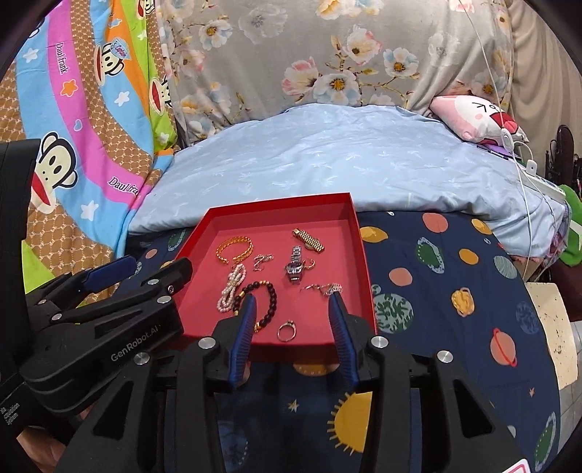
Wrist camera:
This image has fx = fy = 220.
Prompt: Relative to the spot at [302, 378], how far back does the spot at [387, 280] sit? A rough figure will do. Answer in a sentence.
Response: The range offset of the spot at [387, 280] beyond the spot at [302, 378] is 71mm.

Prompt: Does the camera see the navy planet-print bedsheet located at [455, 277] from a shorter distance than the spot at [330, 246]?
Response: yes

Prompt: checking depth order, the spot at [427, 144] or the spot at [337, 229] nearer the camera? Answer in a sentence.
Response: Of the spot at [427, 144] and the spot at [337, 229], the one in front from the camera's view is the spot at [337, 229].

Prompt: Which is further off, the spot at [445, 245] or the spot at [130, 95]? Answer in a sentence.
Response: Of the two, the spot at [445, 245] and the spot at [130, 95], the farther is the spot at [130, 95].

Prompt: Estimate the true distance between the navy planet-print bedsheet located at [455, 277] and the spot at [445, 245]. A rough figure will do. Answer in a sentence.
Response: Going straight from the navy planet-print bedsheet located at [455, 277] to the spot at [445, 245] covers 62mm.

